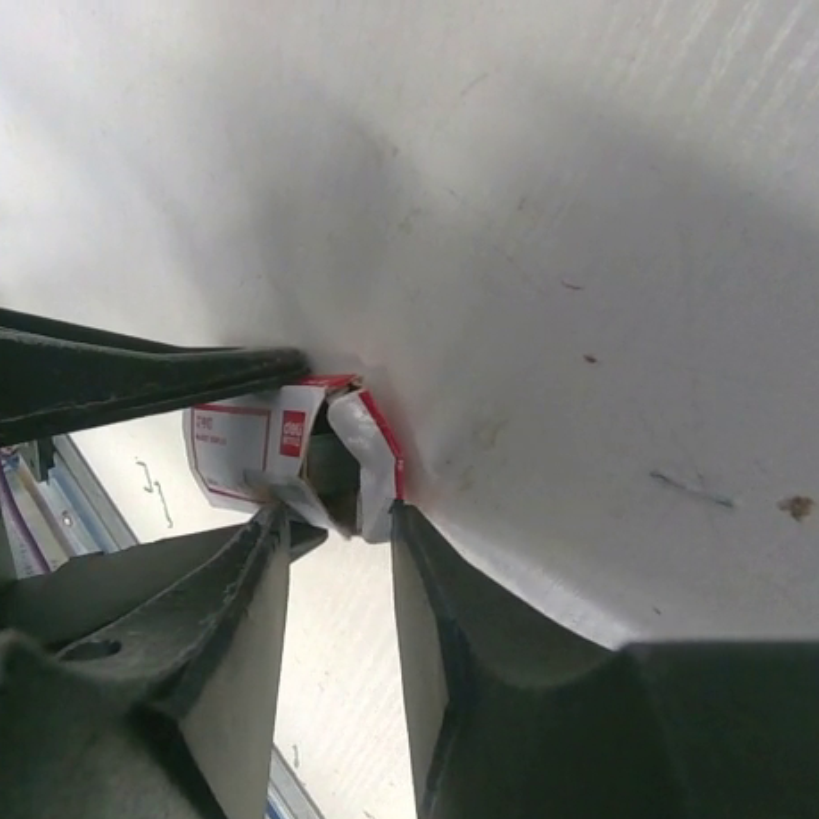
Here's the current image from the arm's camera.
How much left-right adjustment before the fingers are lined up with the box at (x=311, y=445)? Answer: left: 0.007 meters
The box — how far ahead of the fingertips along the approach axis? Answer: roughly 0.015 meters
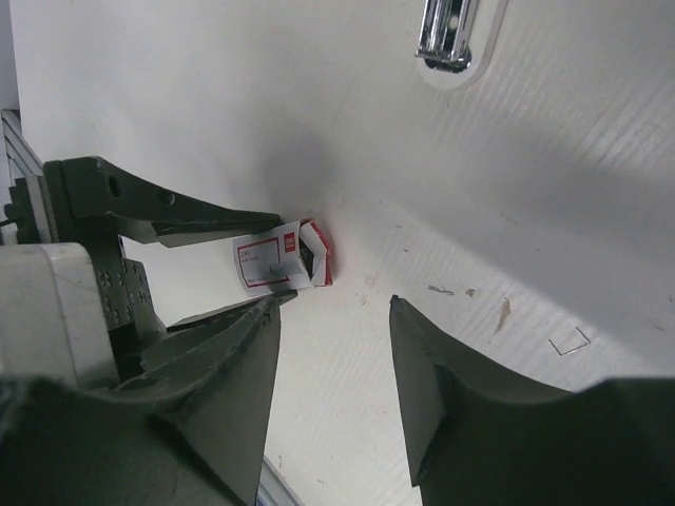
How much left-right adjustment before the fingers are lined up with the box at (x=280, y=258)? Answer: left: 0.032 meters
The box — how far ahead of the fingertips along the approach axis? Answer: roughly 0.063 meters
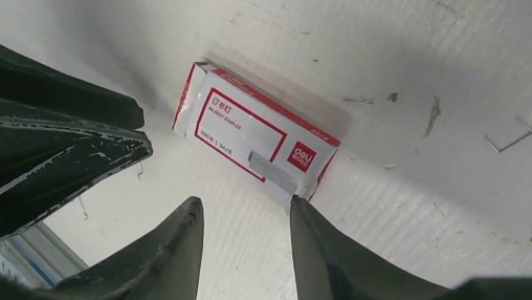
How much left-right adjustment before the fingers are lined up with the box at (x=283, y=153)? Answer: right: 0.015 meters
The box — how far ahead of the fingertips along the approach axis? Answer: roughly 0.033 meters
